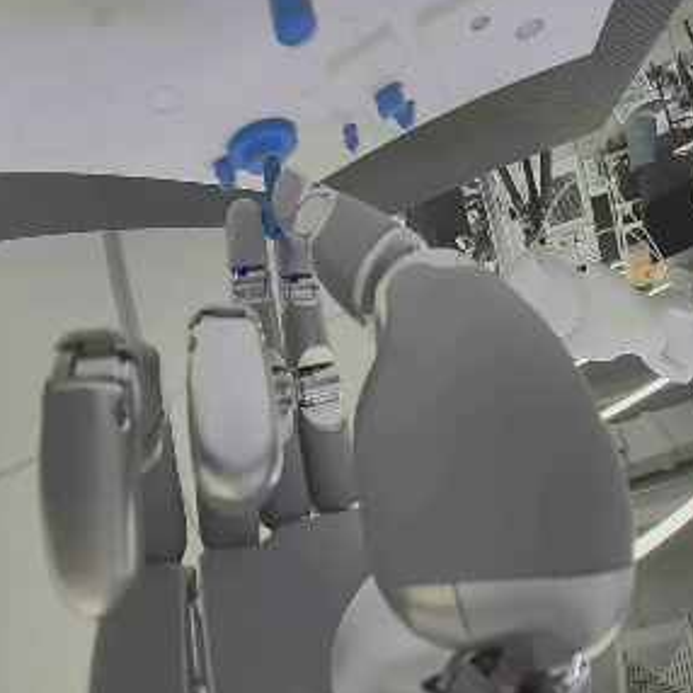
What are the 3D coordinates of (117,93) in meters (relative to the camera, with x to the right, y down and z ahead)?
(-0.138, -0.116, 0.143)

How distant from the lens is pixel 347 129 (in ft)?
0.852

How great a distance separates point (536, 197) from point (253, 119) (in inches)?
29.67

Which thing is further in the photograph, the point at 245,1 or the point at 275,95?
the point at 275,95

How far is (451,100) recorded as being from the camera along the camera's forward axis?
280mm

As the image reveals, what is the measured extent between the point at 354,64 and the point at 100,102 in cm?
17.0

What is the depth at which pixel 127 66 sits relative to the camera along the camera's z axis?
129 millimetres

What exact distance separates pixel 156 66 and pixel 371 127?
213mm

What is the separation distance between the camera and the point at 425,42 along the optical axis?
18.5 cm

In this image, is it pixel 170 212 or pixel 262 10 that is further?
pixel 170 212

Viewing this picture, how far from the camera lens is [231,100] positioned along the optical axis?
0.197m

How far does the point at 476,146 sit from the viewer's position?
1.462ft

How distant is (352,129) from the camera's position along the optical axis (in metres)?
0.260

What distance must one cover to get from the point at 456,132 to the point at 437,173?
15.9cm

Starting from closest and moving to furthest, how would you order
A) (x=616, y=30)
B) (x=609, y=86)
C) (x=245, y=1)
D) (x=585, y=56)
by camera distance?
1. (x=245, y=1)
2. (x=616, y=30)
3. (x=585, y=56)
4. (x=609, y=86)

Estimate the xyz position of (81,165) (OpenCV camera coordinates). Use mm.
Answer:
(-202, -104, 185)

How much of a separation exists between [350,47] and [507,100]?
0.786 ft

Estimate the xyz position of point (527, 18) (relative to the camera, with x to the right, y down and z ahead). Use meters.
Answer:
(0.129, -0.190, 0.165)

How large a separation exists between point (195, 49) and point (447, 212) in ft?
5.002

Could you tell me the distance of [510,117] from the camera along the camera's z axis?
35.7 cm

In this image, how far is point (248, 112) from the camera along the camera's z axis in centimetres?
21.8

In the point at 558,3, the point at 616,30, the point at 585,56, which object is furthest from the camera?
the point at 585,56

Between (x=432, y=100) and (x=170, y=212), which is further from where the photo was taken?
(x=170, y=212)
